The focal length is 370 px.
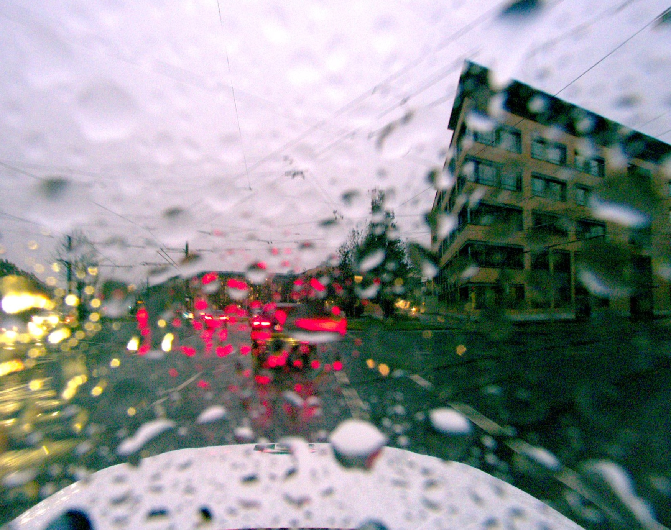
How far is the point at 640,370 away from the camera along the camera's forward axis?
900cm

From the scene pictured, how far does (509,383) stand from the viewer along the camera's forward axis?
7.29 meters

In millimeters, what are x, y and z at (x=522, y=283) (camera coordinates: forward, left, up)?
(36583, -16370, -1821)

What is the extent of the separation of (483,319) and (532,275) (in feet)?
26.2

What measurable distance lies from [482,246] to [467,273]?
2.40m

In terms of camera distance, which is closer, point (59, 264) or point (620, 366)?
point (620, 366)

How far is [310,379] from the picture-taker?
9306mm

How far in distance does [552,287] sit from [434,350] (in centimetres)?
3173

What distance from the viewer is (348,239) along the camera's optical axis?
99.1 ft

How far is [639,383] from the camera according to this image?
7.61 metres

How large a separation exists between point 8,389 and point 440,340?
14.6 m

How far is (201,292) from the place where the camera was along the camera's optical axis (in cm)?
3382

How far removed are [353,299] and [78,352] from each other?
125 feet

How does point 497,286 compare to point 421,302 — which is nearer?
point 497,286

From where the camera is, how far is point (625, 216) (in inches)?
1923

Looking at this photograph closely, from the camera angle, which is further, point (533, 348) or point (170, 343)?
point (170, 343)

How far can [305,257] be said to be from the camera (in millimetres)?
9732

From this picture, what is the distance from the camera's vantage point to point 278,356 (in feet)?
30.6

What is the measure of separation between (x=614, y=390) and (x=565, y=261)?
1544 inches

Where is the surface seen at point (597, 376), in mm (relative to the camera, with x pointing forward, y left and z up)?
(8088, -5084, -2236)

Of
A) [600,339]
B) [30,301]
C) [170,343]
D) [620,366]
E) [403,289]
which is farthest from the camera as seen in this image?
[403,289]

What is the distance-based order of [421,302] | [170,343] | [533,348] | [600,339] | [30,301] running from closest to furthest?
[533,348] < [600,339] < [30,301] < [170,343] < [421,302]

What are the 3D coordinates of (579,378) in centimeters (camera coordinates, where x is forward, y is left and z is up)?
(787, -464, -222)
